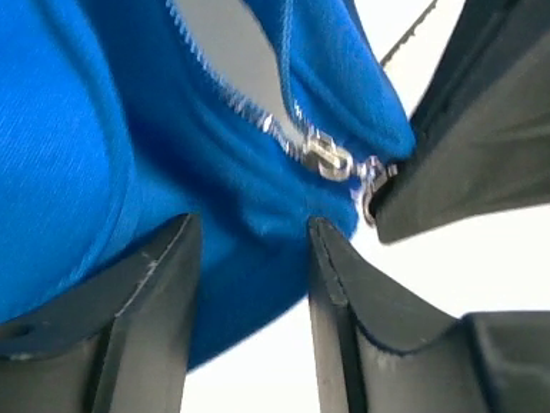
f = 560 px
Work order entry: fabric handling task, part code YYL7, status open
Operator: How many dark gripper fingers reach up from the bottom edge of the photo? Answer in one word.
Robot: Two
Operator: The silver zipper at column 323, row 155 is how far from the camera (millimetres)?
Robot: 149 millimeters
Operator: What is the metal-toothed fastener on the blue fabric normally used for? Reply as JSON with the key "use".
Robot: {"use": "opening and closing fabric items such as bags or clothing"}
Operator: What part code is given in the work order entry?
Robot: The part code is YYL7.
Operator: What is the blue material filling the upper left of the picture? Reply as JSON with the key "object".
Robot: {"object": "blue fabric"}
